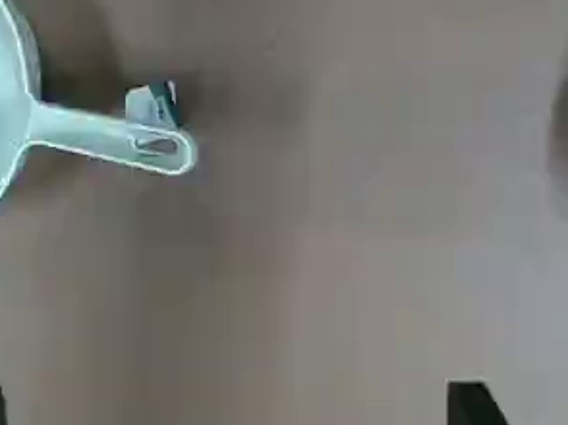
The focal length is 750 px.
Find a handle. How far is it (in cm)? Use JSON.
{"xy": [107, 138], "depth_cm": 51.2}
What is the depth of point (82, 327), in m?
0.613
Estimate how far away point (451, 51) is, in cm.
57.5
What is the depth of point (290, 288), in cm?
60.5
